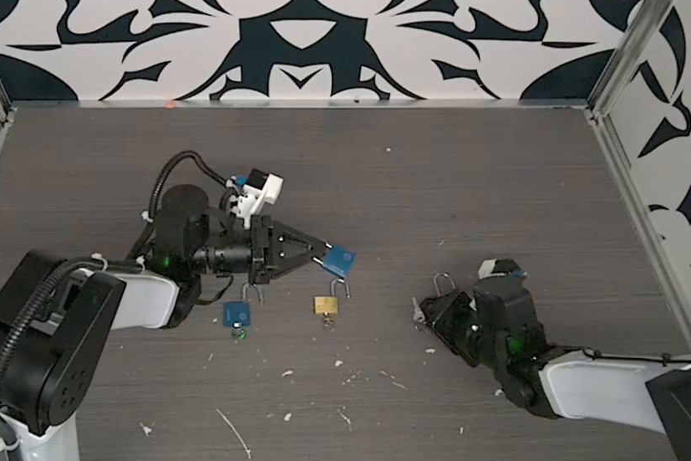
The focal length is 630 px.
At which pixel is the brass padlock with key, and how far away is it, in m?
(326, 309), 0.965 m
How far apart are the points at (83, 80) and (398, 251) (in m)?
0.682
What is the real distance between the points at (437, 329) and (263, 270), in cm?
24.6
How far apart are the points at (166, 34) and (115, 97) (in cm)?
19.2
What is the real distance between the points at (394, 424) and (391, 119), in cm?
61.1
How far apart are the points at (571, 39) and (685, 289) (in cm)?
47.4
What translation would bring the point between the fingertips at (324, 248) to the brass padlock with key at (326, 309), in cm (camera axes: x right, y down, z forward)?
1.3, 10.8, 12.3
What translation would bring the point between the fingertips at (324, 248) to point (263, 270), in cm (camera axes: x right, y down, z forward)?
-8.1, 2.6, -2.3
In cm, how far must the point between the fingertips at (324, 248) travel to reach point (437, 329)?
18.5
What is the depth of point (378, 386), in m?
0.897
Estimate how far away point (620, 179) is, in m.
1.189
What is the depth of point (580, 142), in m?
1.230
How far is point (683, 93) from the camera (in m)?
1.055
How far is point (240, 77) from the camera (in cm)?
123.8
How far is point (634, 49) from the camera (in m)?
1.161
